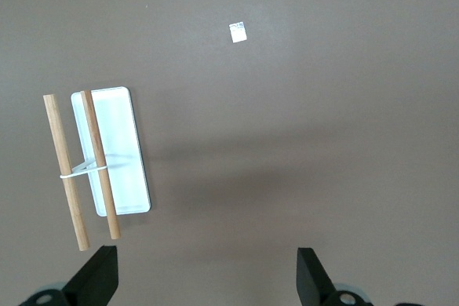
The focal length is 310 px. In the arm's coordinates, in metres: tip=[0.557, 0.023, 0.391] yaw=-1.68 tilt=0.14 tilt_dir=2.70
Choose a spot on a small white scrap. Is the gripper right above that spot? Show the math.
Small white scrap: at (238, 32)
Where the gripper would land: (232, 123)
Gap right in the image ~ 0.012 m
Gap up in the image ~ 0.158 m
Image right, in the arm's axes = (cos(yaw), sin(yaw)) = (cos(-1.68), sin(-1.68)) = (-0.109, -0.994)
Image up, in the arm's axes = (-sin(yaw), cos(yaw)) = (0.994, -0.109)
Move = gap right * image right + gap up * image up = 0.012 * (-0.109, -0.994) + 0.158 * (0.994, -0.109) = (0.156, -0.029) m
New position = tip + move = (0.557, 0.023) + (0.156, -0.029) = (0.713, -0.006) m
Distance to move = sqrt(0.156**2 + (-0.029)**2) = 0.159 m
Lined up (within 0.02 m)? 0.159 >= 0.02, so no
